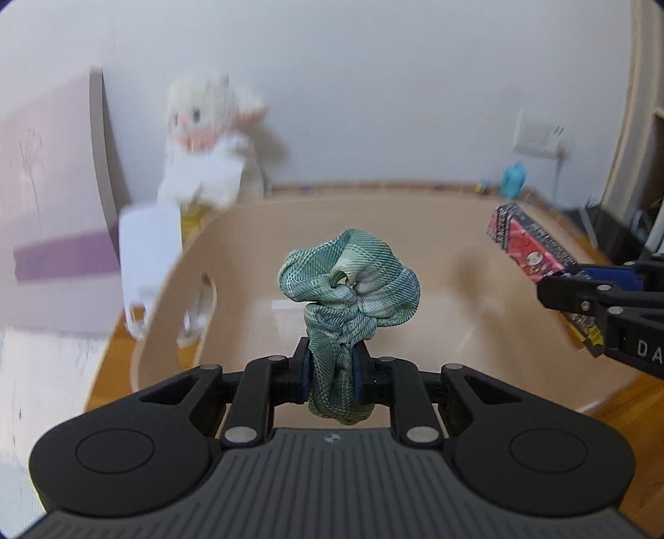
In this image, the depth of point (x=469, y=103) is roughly 0.479 metres.
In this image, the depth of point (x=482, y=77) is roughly 0.444 metres.
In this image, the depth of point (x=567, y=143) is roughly 0.521 metres.
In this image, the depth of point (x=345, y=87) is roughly 0.454 metres.
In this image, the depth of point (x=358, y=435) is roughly 0.060 metres.
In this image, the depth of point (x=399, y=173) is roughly 0.566 metres.
